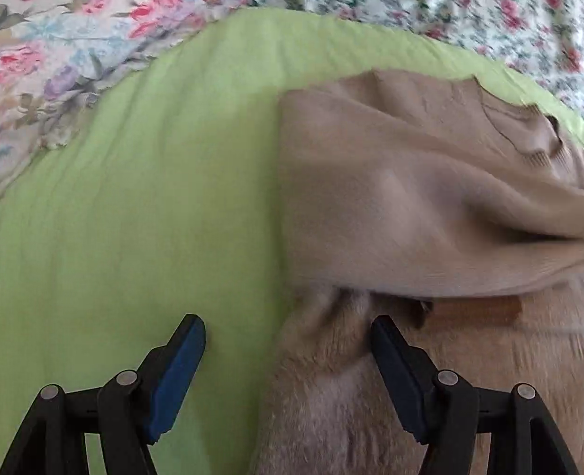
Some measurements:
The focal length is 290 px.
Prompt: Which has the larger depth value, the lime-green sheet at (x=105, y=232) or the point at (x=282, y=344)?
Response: The lime-green sheet at (x=105, y=232).

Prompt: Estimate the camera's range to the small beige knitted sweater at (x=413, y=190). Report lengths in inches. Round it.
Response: 5 inches.

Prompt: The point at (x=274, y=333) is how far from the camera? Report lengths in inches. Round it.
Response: 5 inches.

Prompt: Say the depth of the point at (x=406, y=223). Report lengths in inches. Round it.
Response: 5 inches.

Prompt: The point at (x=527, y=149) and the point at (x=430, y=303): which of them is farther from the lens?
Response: The point at (x=527, y=149).

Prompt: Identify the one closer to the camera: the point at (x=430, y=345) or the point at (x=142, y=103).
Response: The point at (x=430, y=345).

